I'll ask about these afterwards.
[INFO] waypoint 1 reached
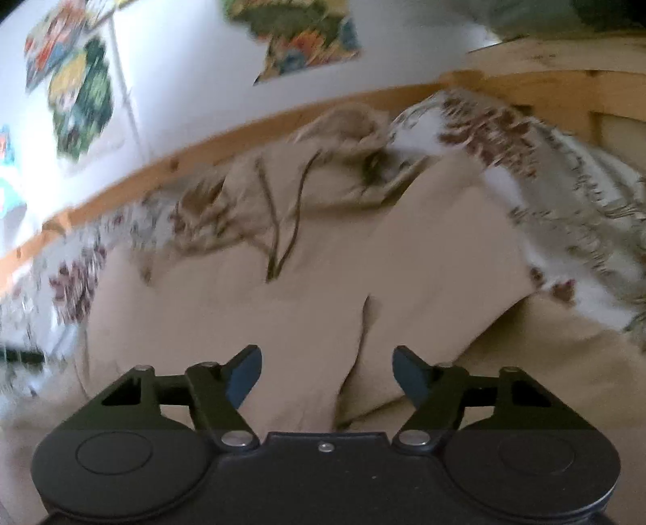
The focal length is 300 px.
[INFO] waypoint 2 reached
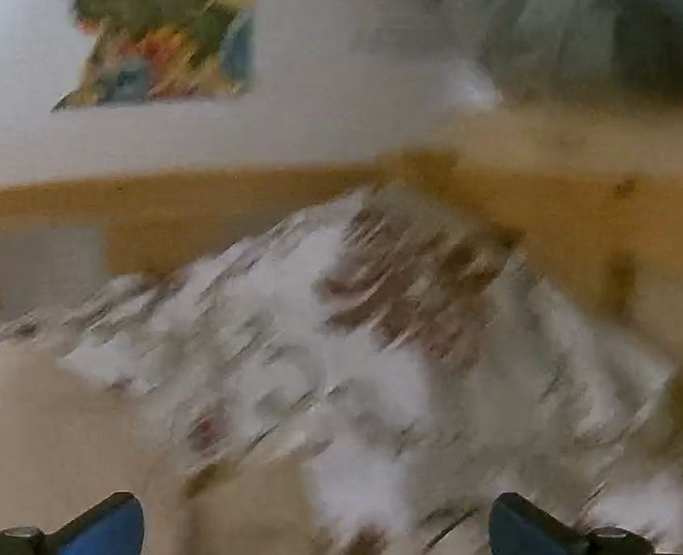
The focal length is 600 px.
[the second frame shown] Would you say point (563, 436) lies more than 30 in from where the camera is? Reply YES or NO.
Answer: NO
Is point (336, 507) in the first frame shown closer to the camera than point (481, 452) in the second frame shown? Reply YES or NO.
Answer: YES
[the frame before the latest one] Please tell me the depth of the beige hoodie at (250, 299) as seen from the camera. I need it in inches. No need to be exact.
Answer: 13 in
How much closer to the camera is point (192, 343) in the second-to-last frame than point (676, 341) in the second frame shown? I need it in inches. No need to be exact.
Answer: 3 in
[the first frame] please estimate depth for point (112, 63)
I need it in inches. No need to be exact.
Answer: 18 in
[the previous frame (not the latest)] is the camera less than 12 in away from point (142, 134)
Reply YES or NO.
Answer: NO
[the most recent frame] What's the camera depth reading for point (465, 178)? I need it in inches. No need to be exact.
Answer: 25 in
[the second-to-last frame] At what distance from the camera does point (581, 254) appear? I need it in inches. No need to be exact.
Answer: 7 in
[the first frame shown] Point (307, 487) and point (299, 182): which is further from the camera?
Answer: Point (299, 182)
